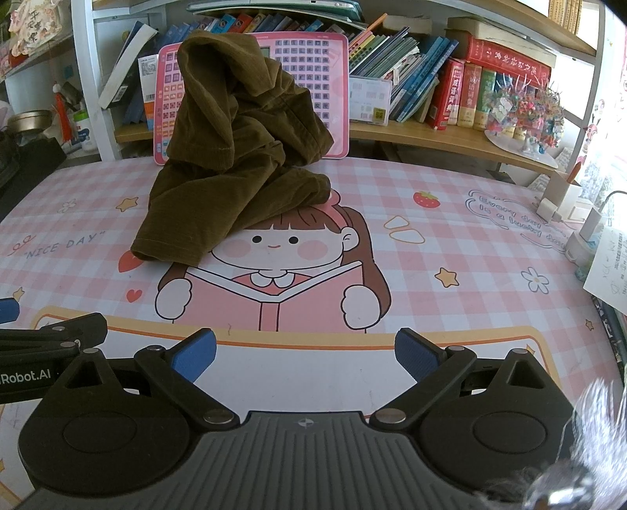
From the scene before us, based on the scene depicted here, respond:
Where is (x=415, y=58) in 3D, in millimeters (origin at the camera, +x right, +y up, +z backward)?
(192, 347, -386)

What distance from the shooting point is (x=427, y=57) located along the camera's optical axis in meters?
0.387

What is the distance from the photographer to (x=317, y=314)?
230mm

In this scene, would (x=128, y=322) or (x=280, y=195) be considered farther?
(x=280, y=195)

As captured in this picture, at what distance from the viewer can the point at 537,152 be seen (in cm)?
41.8

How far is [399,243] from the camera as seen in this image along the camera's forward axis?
0.967 feet

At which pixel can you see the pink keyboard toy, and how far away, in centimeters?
(325, 79), 38.5 centimeters

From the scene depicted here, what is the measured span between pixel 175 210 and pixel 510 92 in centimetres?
56.0

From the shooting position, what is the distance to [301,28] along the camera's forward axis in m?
0.363

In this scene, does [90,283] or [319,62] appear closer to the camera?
[90,283]

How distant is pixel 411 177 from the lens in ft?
1.315

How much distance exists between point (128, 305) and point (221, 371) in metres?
0.112

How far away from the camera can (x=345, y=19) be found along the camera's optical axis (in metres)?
0.327

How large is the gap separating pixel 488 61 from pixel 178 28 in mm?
578

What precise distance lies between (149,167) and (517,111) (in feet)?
2.154

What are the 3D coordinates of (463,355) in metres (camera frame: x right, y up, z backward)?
(0.048, -0.028, -0.075)

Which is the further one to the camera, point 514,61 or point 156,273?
point 514,61

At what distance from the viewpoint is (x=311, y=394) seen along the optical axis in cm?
18.3
